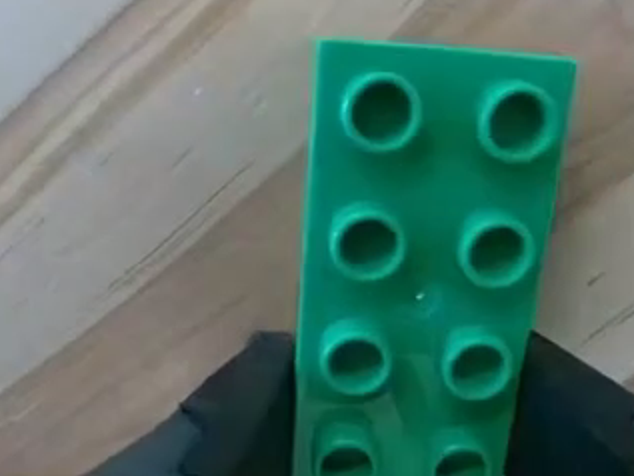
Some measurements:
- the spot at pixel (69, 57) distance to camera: 90 mm.
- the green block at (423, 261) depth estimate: 79 mm.
